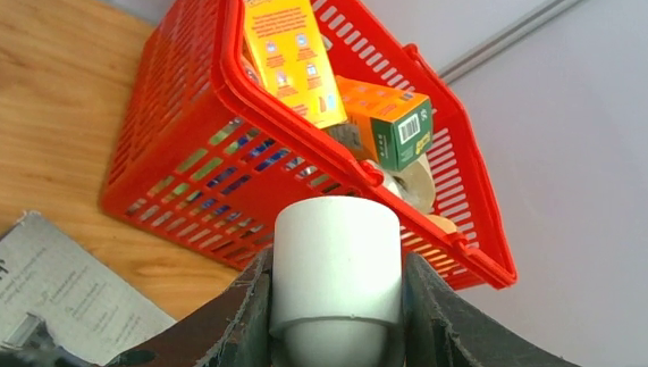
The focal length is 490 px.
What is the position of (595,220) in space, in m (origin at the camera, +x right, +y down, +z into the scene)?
(0.448, 0.062, 0.783)

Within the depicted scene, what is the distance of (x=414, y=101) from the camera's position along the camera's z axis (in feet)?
1.784

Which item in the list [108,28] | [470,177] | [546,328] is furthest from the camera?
[546,328]

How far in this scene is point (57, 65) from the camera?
1.708ft

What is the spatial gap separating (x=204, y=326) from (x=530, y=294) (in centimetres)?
84.4

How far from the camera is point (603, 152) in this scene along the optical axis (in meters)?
0.795

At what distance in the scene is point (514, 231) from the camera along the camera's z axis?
863 mm

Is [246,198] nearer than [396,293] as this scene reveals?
No

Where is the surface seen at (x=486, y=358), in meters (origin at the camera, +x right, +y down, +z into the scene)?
(0.025, 0.027, 0.073)

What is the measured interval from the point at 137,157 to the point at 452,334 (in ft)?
1.322

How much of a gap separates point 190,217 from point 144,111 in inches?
4.24

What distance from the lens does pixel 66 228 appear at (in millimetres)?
444

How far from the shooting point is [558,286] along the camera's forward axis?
2.614 ft

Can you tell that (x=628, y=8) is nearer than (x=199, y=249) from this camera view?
No

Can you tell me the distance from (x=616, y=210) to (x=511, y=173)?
0.618 ft

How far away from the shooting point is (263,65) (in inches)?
18.14

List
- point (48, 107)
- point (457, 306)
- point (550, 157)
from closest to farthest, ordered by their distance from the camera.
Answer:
point (457, 306), point (48, 107), point (550, 157)

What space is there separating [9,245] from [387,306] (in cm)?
35.1

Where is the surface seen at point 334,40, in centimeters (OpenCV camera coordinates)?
(1.4, -18.5, 64.4)

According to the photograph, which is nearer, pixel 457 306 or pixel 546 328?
pixel 457 306

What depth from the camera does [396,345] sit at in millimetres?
121

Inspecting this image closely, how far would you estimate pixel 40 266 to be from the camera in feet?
1.241

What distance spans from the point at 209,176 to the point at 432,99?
429mm
